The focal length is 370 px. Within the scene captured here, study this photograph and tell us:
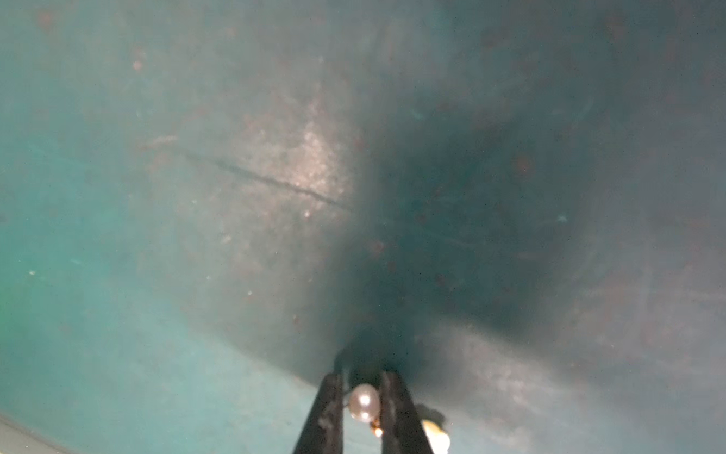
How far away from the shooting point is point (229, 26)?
2.62 inches

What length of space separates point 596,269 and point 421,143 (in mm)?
44

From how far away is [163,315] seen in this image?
10.0 cm

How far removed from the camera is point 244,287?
0.303 feet

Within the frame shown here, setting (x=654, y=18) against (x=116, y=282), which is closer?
(x=654, y=18)

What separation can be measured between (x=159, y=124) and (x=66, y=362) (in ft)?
0.27

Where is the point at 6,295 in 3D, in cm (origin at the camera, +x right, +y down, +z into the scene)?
(-10.3, 1.8, 10.4)

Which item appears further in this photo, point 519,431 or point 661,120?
point 519,431

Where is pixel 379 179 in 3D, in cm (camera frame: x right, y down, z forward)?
(0.3, -1.0, 7.6)

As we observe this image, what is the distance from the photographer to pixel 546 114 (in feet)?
0.22

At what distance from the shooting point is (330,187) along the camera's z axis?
78 mm

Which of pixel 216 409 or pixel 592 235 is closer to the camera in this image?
pixel 592 235

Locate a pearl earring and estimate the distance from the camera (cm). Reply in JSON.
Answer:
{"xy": [363, 403], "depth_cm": 9.6}

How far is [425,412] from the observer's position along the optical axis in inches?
4.01

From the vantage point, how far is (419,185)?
76 mm

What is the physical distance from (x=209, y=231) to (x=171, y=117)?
0.03 m

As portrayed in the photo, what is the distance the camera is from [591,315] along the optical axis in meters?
0.08

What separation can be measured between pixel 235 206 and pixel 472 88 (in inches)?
2.20
